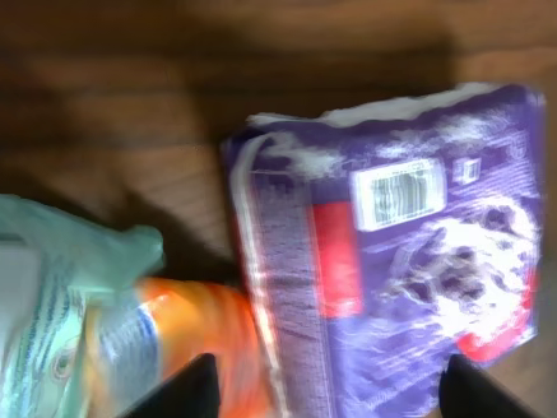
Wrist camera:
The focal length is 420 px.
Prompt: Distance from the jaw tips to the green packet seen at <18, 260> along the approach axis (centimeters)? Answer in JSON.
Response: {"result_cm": 1.6}

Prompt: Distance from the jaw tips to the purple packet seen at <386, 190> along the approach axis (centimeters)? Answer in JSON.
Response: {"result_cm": 4.8}

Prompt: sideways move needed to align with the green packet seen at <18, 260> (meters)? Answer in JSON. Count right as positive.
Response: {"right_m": -0.075}

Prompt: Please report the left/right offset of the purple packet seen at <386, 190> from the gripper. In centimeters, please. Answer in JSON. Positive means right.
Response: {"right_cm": 1.8}

